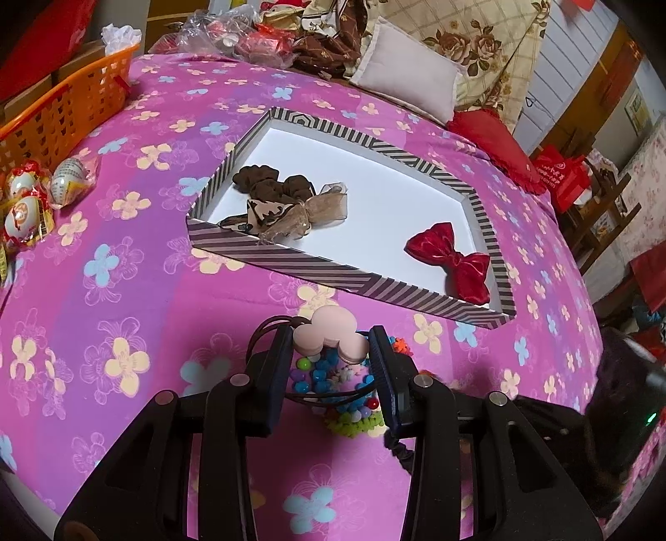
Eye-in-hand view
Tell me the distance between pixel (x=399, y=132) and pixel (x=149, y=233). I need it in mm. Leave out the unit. 429
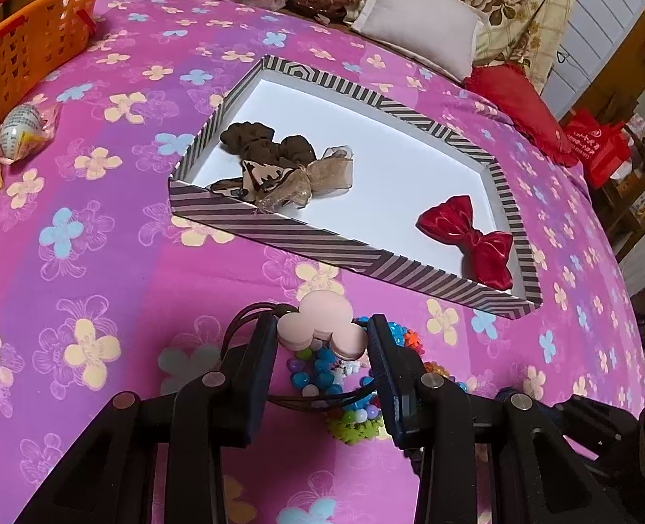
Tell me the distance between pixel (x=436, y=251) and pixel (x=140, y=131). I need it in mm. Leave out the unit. 290
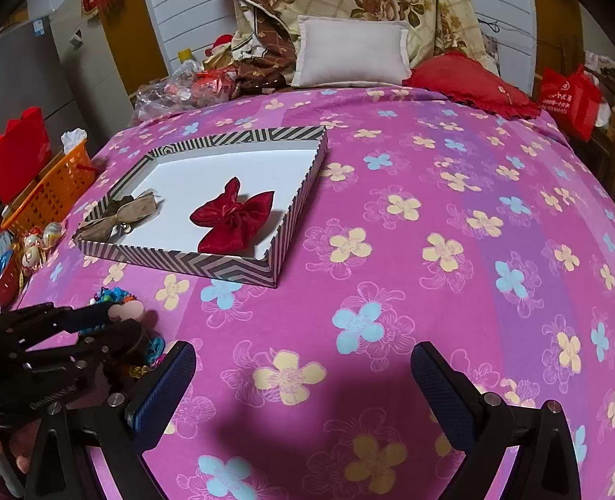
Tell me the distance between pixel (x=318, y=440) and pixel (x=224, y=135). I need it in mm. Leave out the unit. 387
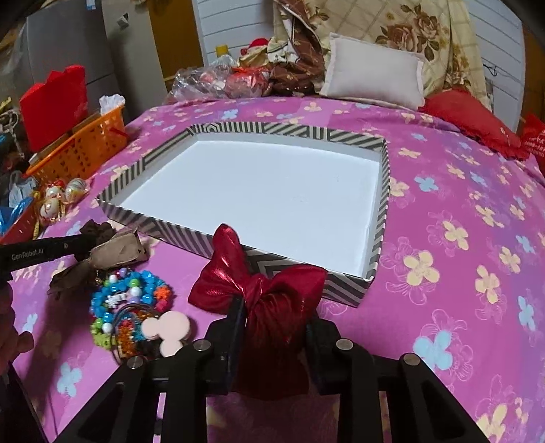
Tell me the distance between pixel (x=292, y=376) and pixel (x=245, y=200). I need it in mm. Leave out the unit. 184
